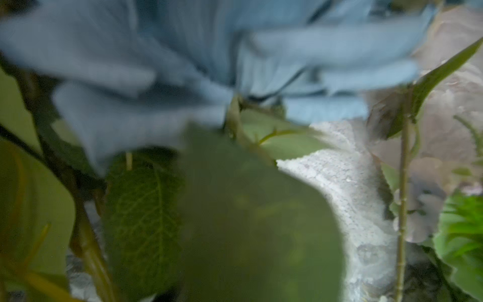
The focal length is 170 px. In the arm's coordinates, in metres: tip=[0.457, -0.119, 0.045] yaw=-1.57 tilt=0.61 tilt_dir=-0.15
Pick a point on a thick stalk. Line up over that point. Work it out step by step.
Thick stalk: at (408, 102)
Spot straight below the gripper: (230, 235)
Gap right in the picture: about 0.124 m
Gap up in the picture: about 0.089 m
Picture right, in the arm's axes = (cos(yaw), sin(yaw)) = (cos(-1.57), sin(-1.57)) = (0.001, -1.000)
Picture up, in the arm's axes = (-sin(yaw), cos(yaw)) = (1.000, 0.001)
Move = gap right * picture right + gap up * picture up = 0.124 * (0.001, -1.000) + 0.089 * (1.000, 0.001) = (0.089, -0.124) m
Target = tip + move = (0.457, -0.119) + (0.089, -0.124) = (0.546, -0.243) m
Length of the move = sqrt(0.089^2 + (-0.124)^2) = 0.153 m
Lined up already (within 0.02 m)? 0.153 >= 0.02, so no
